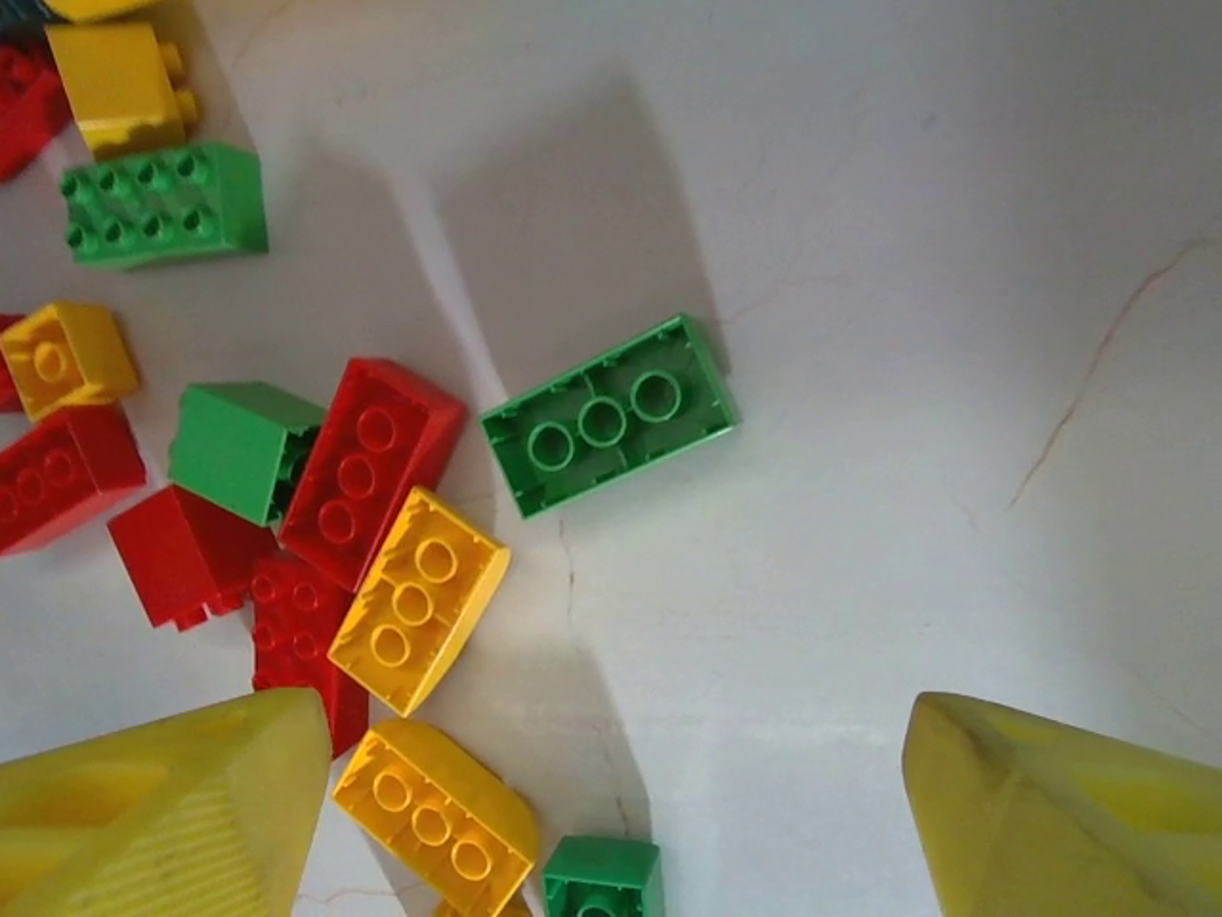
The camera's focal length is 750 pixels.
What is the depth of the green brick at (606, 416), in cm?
20.4
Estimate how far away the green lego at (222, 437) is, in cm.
22.5
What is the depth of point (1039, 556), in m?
0.189
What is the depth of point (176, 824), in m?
0.064
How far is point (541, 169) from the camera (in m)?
0.217
